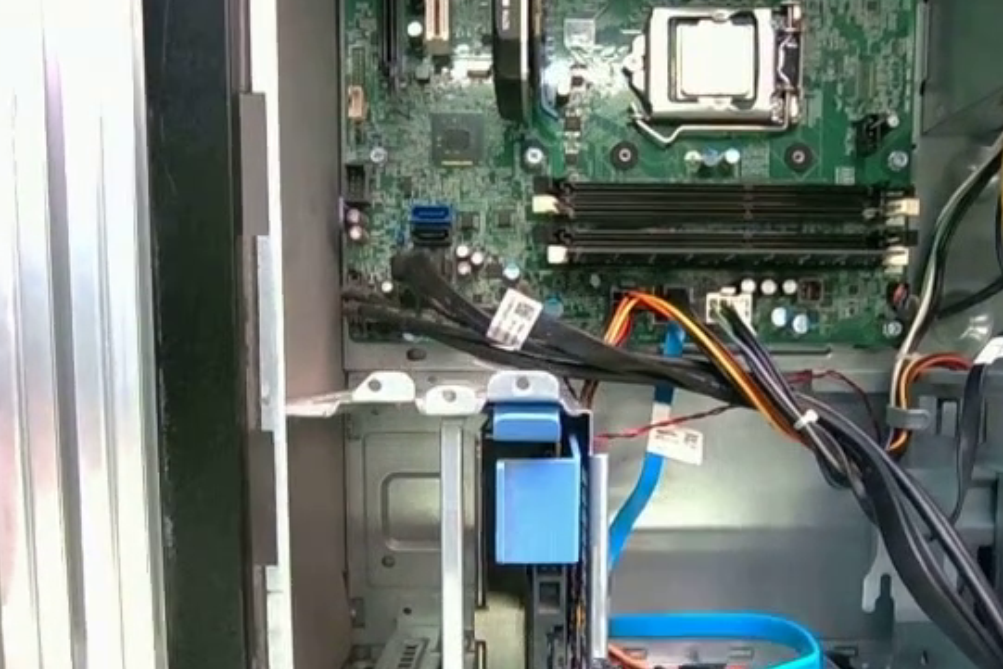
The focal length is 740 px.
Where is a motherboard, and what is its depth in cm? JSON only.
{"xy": [581, 134], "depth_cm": 31.1}
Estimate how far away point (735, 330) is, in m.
0.282
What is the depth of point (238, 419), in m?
0.164
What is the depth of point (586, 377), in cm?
26.4
